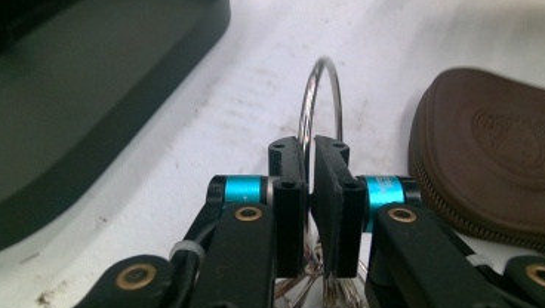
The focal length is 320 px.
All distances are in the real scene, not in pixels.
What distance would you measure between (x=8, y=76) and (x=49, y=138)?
0.235ft

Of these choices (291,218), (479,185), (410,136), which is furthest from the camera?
(410,136)

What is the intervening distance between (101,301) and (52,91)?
213 mm

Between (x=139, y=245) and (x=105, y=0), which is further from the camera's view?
(x=105, y=0)

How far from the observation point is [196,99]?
0.703ft

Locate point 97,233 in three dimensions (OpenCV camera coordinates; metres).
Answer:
(-0.087, 0.039, 0.158)

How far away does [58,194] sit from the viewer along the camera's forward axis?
0.156m

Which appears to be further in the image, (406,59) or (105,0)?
(105,0)

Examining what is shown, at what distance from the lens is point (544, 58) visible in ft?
0.835

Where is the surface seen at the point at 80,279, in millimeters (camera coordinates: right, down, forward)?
(-87, 57, 145)

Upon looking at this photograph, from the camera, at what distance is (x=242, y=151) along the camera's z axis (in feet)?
0.624

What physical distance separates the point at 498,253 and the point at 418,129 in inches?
2.90

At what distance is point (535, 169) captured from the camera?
15.4 centimetres

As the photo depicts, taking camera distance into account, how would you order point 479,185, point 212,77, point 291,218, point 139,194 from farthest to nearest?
point 212,77, point 139,194, point 479,185, point 291,218

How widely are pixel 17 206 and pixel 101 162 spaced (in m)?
0.043

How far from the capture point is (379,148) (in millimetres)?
194

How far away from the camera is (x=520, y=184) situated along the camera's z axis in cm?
14.8

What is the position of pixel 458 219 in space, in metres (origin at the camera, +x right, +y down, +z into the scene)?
(0.088, 0.031, 0.149)

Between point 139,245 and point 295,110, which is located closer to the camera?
point 139,245

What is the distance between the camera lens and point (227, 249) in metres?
0.060

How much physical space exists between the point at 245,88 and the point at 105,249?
0.130 metres

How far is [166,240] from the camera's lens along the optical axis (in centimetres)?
15.7
